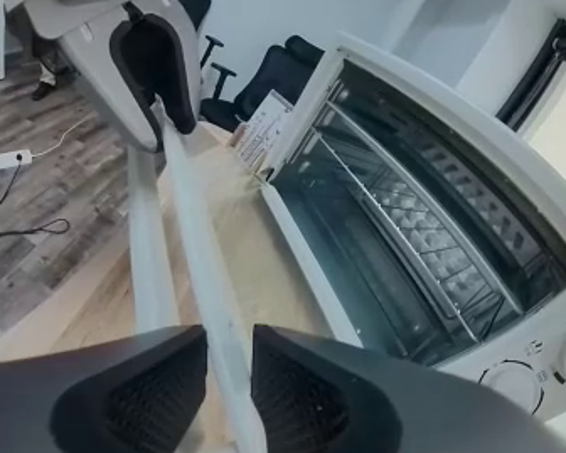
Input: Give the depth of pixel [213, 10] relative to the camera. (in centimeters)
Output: Looks like 150.5 centimeters.
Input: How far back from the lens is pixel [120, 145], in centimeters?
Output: Pixel [120, 145] sits about 131.7 centimeters away.
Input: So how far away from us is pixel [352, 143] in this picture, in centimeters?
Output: About 40.8 centimeters from the camera.
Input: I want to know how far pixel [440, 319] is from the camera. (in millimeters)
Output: Estimated at 400 millimeters.
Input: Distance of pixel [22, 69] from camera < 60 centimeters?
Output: no
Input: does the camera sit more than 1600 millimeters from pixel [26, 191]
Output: no
